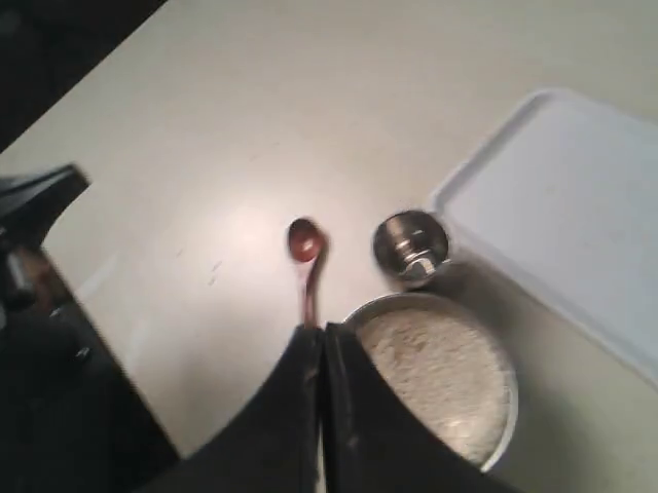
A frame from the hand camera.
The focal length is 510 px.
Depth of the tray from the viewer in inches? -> 17.9
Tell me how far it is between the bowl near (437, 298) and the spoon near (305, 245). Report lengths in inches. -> 7.1
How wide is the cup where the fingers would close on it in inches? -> 2.4
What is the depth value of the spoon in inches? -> 20.5
